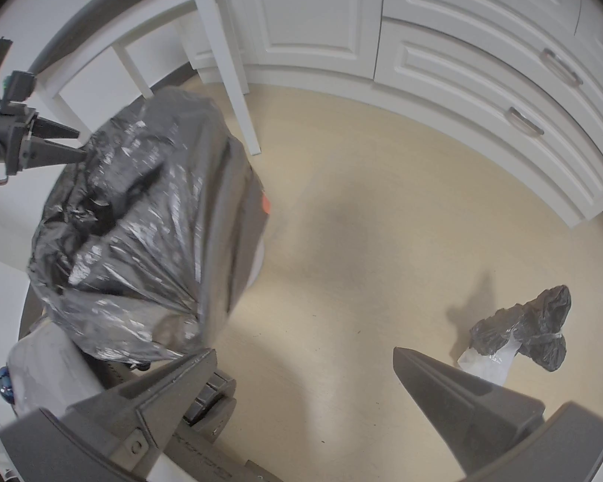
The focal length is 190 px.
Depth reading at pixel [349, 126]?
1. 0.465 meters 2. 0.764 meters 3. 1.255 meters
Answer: 1
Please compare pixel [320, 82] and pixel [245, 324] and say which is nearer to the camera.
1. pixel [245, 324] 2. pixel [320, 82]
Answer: 1
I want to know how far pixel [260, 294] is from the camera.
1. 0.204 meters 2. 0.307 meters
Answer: 2
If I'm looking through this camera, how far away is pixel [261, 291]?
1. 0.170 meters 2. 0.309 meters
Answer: 2
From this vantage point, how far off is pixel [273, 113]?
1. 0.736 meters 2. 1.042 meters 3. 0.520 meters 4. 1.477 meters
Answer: 3
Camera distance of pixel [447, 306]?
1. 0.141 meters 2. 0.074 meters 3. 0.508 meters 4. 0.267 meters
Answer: 4
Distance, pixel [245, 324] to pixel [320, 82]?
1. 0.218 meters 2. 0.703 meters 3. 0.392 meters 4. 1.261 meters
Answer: 2
